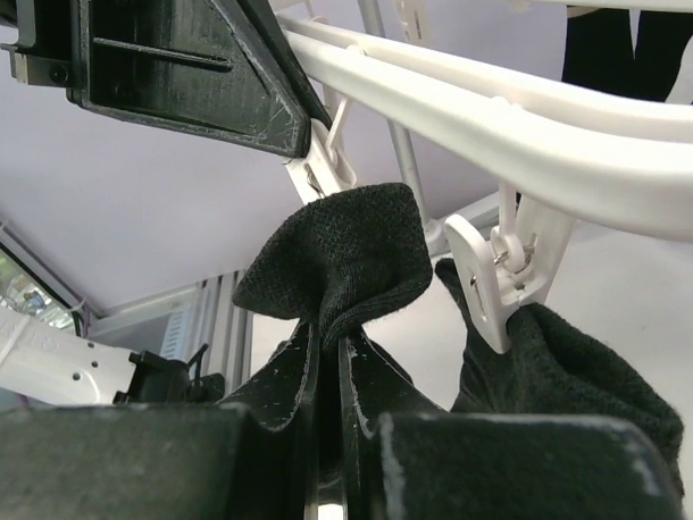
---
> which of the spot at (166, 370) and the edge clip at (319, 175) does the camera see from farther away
the spot at (166, 370)
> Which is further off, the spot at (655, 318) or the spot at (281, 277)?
the spot at (655, 318)
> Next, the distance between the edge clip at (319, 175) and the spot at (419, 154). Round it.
~52 cm
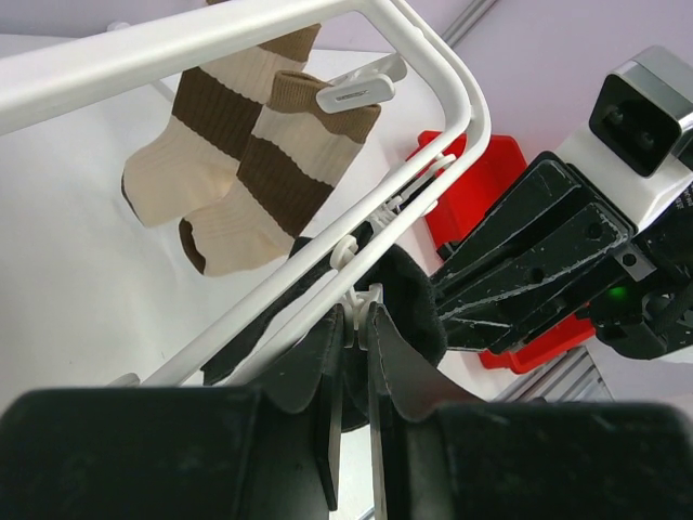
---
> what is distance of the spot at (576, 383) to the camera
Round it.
~85 cm
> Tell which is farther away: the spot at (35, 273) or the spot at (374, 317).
the spot at (35, 273)
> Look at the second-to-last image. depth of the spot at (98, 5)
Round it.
~14 cm
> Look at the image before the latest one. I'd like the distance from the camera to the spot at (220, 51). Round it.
~14 cm
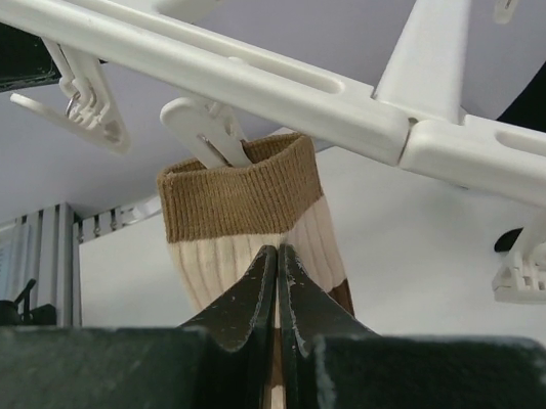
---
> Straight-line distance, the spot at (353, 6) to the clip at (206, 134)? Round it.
~59 cm
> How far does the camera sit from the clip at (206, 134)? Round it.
~14 cm
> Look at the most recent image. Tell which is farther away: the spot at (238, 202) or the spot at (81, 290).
the spot at (81, 290)
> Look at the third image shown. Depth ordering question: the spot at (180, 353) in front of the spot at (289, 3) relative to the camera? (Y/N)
Y
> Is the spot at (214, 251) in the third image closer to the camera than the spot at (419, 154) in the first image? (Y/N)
Y
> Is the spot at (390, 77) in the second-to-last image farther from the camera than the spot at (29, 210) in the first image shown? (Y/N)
N
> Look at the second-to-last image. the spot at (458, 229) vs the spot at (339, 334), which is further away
the spot at (458, 229)
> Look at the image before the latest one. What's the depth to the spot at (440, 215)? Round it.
~74 cm
